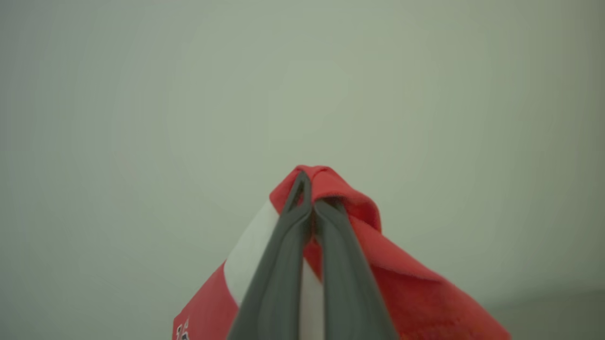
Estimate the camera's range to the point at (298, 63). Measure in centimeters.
46.8
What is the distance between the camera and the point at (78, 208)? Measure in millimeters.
525
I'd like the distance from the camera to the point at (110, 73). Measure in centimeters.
45.8
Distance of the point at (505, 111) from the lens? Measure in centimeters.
51.9
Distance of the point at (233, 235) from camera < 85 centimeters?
Yes
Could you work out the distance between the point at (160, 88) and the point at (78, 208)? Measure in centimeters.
35.5
